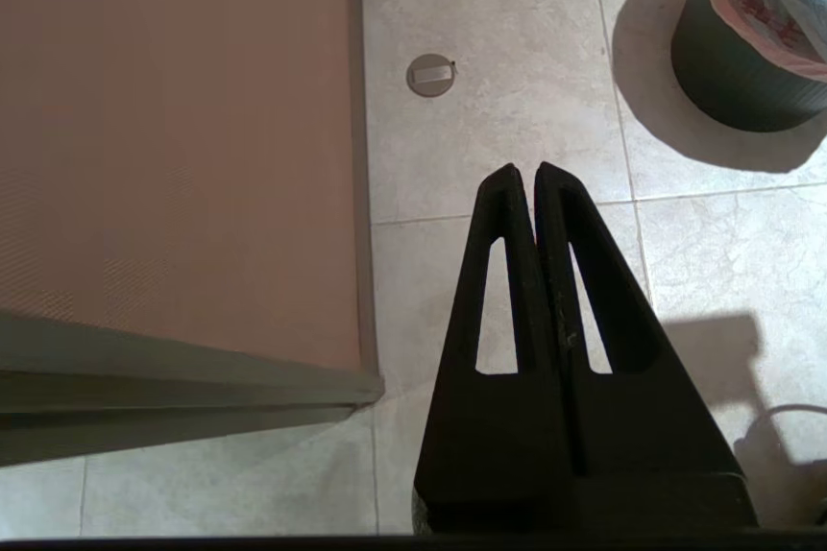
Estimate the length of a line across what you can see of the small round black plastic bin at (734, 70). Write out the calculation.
Real size ≈ 17.7 cm
Edge pixels: (676, 28), (805, 120)
Apparent size = √((805 - 676)² + (120 - 28)²) = 158 px
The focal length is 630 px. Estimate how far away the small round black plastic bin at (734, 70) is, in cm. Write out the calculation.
Distance = focal length · real size / apparent size = 630 · 17.7 / 158 = 70.6 cm
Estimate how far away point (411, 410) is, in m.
0.646
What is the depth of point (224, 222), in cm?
31.8
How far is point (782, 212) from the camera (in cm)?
70.9
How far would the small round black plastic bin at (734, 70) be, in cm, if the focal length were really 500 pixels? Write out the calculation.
Distance = focal length · real size / apparent size = 500 · 17.7 / 158 = 56.0 cm
